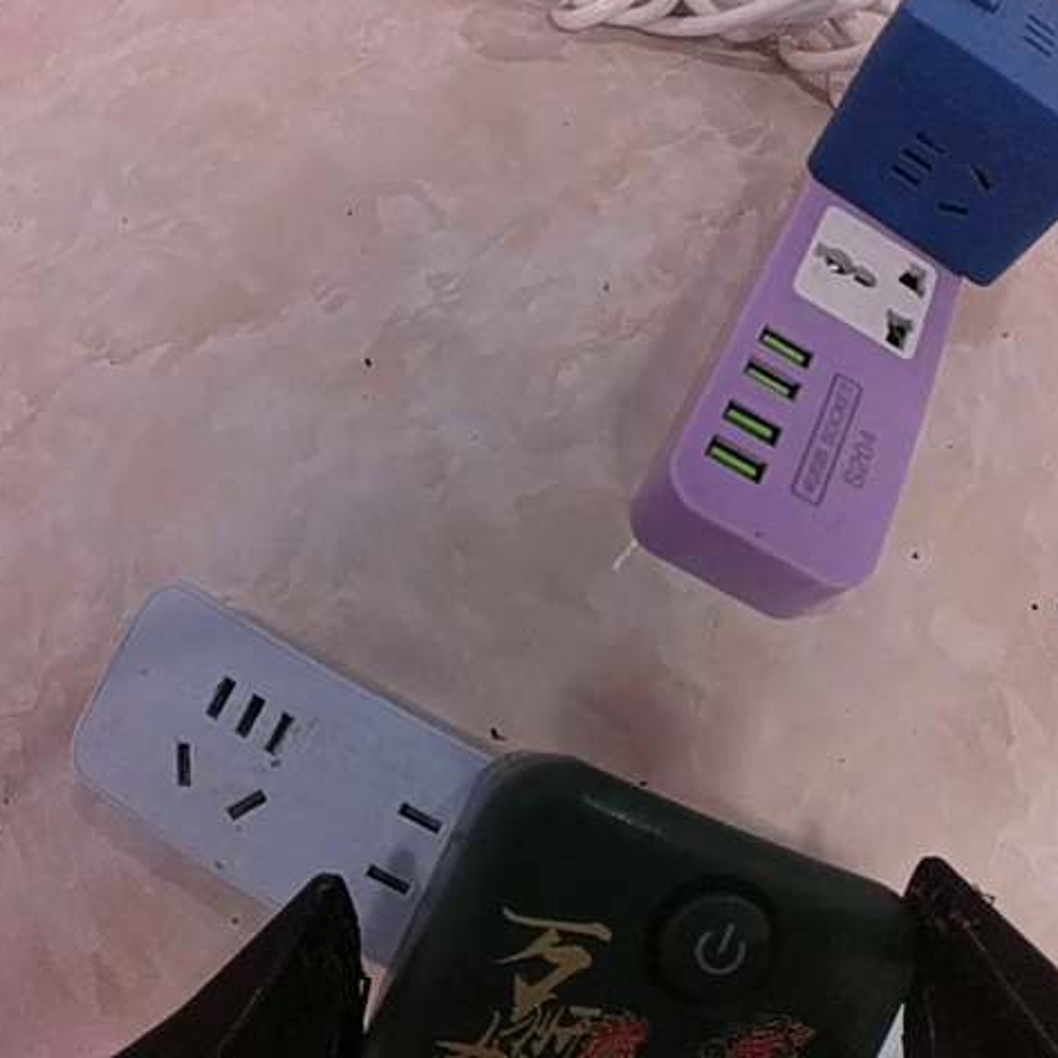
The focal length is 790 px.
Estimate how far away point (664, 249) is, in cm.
20.8
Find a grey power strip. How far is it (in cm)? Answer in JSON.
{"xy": [270, 767], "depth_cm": 12.2}
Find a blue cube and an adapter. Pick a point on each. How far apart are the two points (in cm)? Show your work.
Blue cube: pixel (978, 122), depth ≈ 14.7 cm
Adapter: pixel (769, 496), depth ≈ 15.7 cm
Gap in the image plane ≈ 9.6 cm
Depth gap = 15.7 − 14.7 = 1.0 cm
Total distance = √(gap in the image plane² + depth gap²) = √(9.6² + 1.0²) = 9.7 cm
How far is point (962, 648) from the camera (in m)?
0.191
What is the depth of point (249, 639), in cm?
12.8
